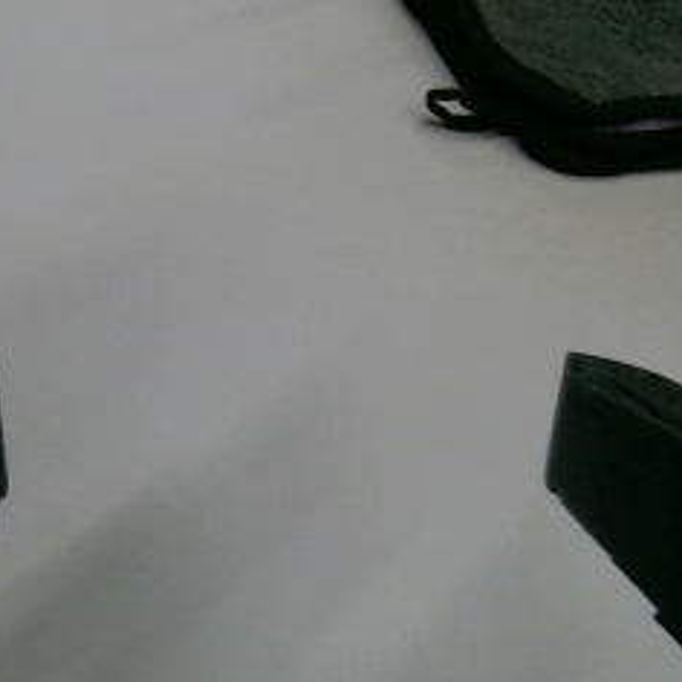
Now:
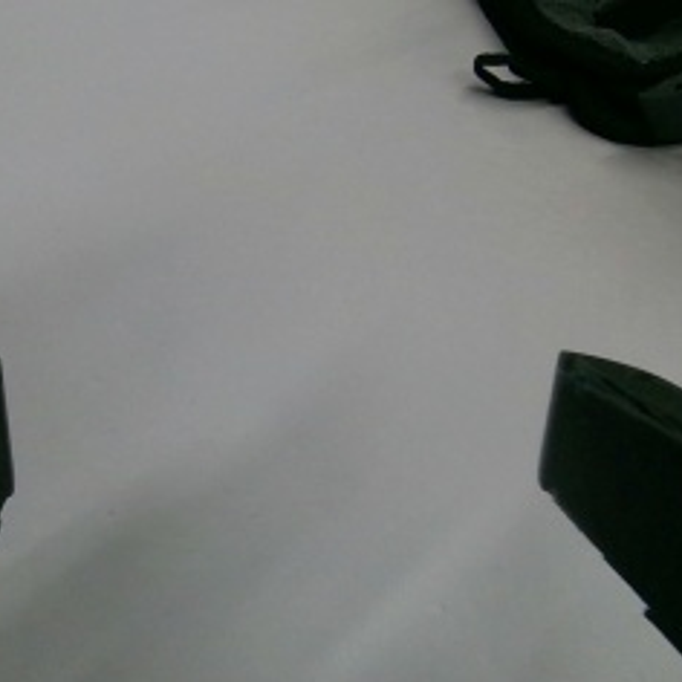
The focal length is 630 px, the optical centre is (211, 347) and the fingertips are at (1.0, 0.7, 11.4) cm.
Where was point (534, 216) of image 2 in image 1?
[489, 244]
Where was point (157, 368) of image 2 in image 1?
[138, 378]
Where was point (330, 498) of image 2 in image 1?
[315, 507]
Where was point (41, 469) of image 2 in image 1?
[28, 480]
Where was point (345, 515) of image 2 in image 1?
[330, 524]
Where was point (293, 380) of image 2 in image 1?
[270, 392]
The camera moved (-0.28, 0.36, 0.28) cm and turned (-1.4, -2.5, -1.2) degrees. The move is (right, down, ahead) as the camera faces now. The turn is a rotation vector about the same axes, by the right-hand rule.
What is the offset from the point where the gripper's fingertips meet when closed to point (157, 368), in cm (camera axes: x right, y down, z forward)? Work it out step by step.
Match in image 1: (138, 378)
Lens distortion: small
Corrected for the turn = (138, 378) rotated by (1.4, 2.5, 1.2) degrees = (165, 361)
Parallax in x = 165 - 157 = 8 px, too small to triangulate
Estimated depth: about 15.8 cm
Right of the camera = (x - centre x) * depth / focal length = (157 - 211) * 15.8 / 630 = -1.4 cm
Down from the camera = (y - centre y) * depth / focal length = (368 - 347) * 15.8 / 630 = 0.5 cm
From the fingertips = (right, down, depth) - fingertips = (-1.4, 0.5, 15.8) - (1.0, 0.7, 11.4) = (-2.4, -0.2, 4.4) cm
Between the fingers? no
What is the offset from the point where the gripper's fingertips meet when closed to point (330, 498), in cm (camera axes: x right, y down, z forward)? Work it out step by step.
Match in image 1: (315, 507)
Lens distortion: too large to triangulate
Estimated depth: about 14.2 cm
Right of the camera = (x - centre x) * depth / focal length = (330 - 211) * 14.2 / 630 = 2.7 cm
Down from the camera = (y - centre y) * depth / focal length = (498 - 347) * 14.2 / 630 = 3.4 cm
From the fingertips = (right, down, depth) - fingertips = (2.7, 3.4, 14.2) - (1.0, 0.7, 11.4) = (1.7, 2.7, 2.8) cm
Between the fingers? no
